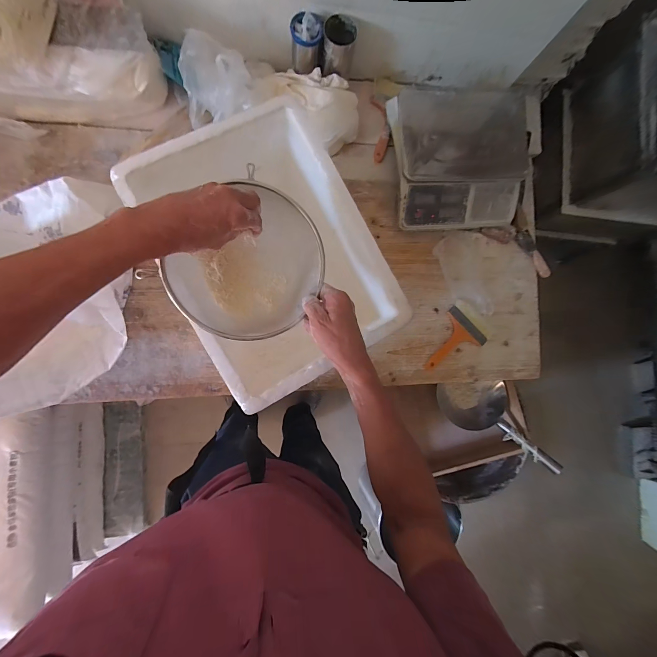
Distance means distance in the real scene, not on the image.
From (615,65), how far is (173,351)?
1562 mm

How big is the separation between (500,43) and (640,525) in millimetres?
2508

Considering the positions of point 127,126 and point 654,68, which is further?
point 654,68

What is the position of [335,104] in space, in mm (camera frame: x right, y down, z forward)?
(16, -527, 693)

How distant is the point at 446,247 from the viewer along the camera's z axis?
79.3cm

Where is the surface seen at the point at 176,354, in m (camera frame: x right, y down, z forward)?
(-0.361, 0.063, 0.698)

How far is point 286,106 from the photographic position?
499 millimetres

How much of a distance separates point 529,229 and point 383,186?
0.431 meters

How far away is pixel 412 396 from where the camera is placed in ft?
3.247

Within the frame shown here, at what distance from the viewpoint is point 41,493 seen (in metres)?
0.892

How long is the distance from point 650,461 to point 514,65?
6.599 ft

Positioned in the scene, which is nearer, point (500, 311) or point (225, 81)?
point (225, 81)

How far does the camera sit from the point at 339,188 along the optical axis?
0.512 meters

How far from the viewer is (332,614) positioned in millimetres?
225

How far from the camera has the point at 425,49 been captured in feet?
2.420

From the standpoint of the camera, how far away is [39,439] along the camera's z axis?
892 mm

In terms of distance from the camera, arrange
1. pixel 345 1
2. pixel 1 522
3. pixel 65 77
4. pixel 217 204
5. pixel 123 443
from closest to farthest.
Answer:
pixel 217 204
pixel 65 77
pixel 345 1
pixel 1 522
pixel 123 443

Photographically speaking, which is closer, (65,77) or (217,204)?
(217,204)

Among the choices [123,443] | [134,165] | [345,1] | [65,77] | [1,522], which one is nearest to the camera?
[134,165]

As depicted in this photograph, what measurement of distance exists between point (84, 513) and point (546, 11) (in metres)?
2.002

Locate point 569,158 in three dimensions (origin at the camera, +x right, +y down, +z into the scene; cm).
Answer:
(85.8, -60.6, 104.9)

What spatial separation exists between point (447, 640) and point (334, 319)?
1.025ft

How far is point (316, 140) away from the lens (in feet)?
1.621
